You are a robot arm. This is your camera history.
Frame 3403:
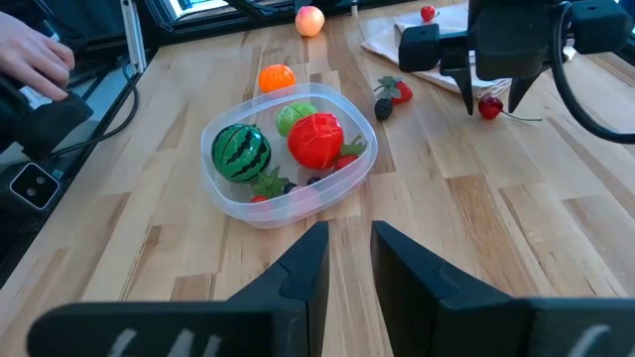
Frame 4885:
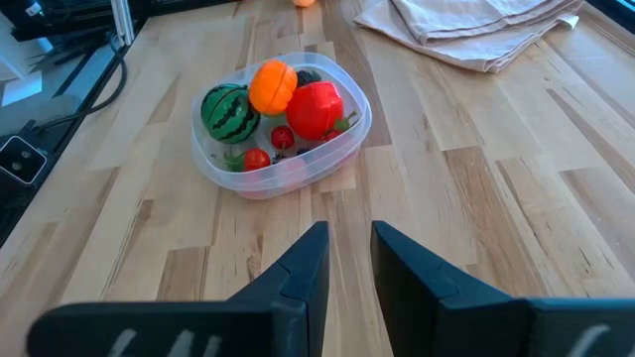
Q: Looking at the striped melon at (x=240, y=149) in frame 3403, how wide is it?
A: A grasp on the striped melon at (x=240, y=149) in frame 3403 requires a jaw opening of about 5.7 cm.
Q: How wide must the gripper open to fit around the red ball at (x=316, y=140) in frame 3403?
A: The real width of the red ball at (x=316, y=140) in frame 3403 is roughly 5.6 cm.
